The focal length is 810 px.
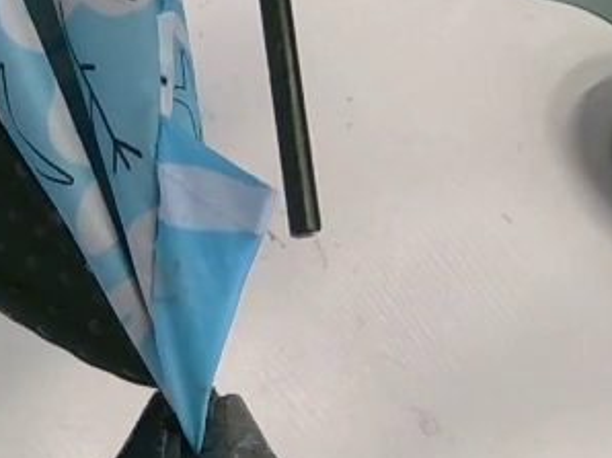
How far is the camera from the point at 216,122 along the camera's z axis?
1.369 feet

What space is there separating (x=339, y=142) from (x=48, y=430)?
0.708 ft

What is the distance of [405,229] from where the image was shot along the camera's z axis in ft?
1.423

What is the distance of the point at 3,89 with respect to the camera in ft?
0.404

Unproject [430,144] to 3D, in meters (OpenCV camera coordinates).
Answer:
(0.067, -0.045, 0.464)

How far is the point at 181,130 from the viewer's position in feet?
0.402

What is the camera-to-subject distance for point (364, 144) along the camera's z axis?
0.447 m

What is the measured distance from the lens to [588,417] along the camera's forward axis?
1.404 ft

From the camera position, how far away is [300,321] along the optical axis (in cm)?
38.7

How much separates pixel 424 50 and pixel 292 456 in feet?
0.842

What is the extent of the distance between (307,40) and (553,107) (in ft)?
0.521

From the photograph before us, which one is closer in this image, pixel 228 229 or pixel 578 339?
pixel 228 229

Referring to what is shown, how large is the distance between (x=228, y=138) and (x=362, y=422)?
0.156m

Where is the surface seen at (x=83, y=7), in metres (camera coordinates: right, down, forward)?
(-0.034, -0.034, 0.124)

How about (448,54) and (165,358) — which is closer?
(165,358)

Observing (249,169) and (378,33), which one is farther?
(378,33)

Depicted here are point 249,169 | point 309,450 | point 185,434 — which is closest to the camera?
point 185,434

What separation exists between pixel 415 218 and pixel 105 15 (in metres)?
0.329

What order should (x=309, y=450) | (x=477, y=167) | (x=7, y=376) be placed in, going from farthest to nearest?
(x=477, y=167), (x=309, y=450), (x=7, y=376)

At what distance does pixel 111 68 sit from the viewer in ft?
0.405

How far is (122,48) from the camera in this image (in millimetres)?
123

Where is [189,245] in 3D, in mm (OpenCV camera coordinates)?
(-17, 3, 120)
